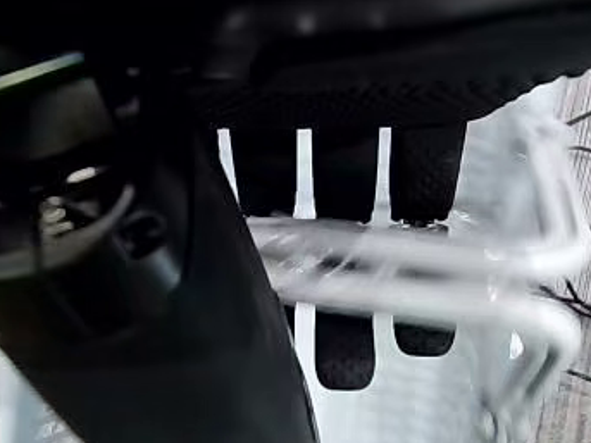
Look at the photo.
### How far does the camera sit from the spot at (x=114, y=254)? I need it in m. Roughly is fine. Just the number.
0.05

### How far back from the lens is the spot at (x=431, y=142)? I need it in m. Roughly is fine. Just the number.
0.11

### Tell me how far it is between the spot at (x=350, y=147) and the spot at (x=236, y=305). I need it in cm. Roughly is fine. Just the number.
6

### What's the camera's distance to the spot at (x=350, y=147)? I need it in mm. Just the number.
112

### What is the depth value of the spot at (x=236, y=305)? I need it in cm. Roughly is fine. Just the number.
6

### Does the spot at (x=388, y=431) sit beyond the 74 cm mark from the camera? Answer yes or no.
no

